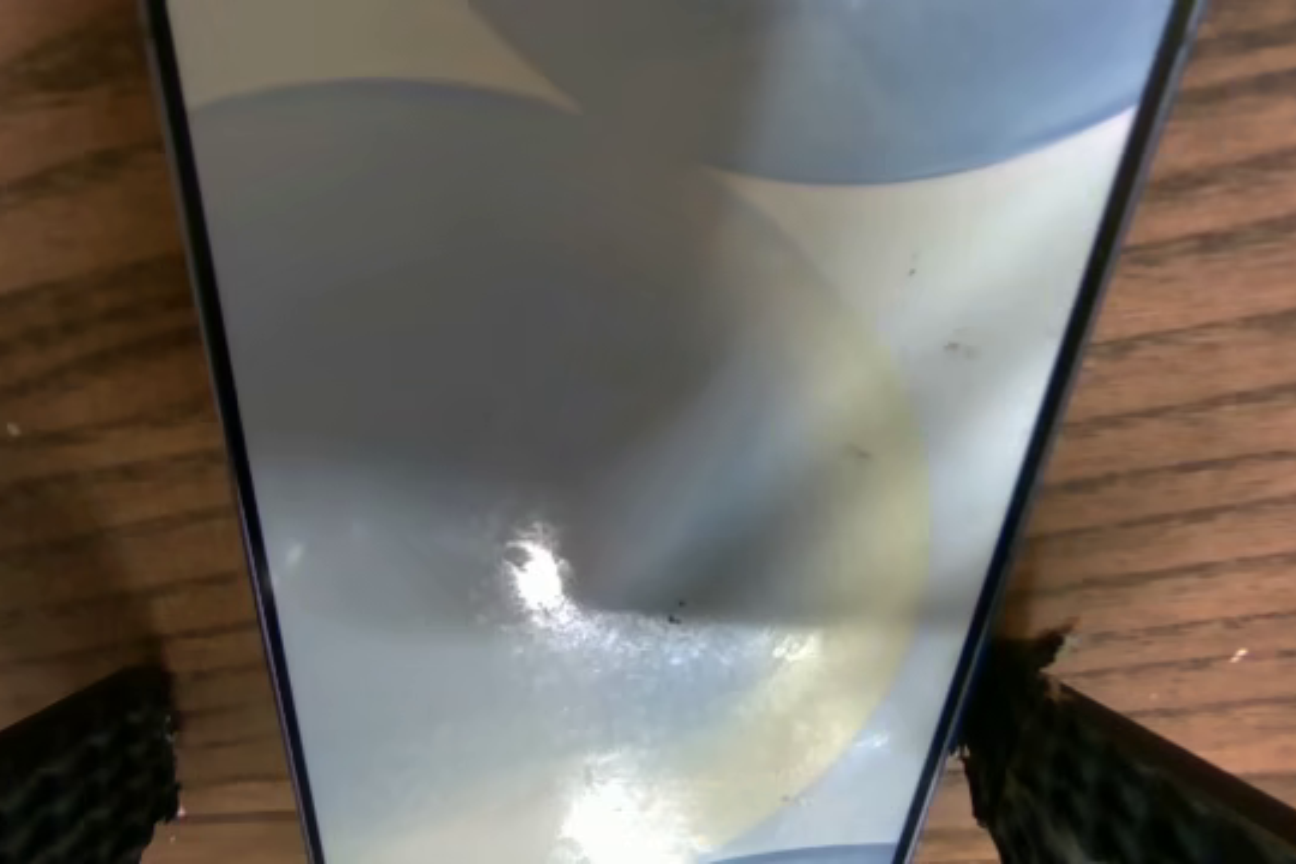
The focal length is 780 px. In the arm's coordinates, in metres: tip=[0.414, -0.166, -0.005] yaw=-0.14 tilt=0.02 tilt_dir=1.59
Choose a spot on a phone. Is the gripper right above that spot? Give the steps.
Phone: pixel (654, 260)
Going straight down, the gripper lands at: (539, 709)
Gap right in the image: about 0.008 m
Gap up in the image: about 0.058 m
Image right, in the arm's axes = (cos(yaw), sin(yaw)) = (cos(-0.14), sin(-0.14)) = (0.990, -0.140)
Image up, in the arm's axes = (-sin(yaw), cos(yaw)) = (0.140, 0.990)
Move = gap right * image right + gap up * image up = 0.008 * (0.990, -0.140) + 0.058 * (0.140, 0.990) = (0.016, 0.056) m
Goal = tip + move = (0.414, -0.166) + (0.016, 0.056) = (0.430, -0.110) m
Length of the move = sqrt(0.016^2 + 0.056^2) = 0.058 m
Lined up (within 0.02 m)? 0.058 >= 0.02, so no
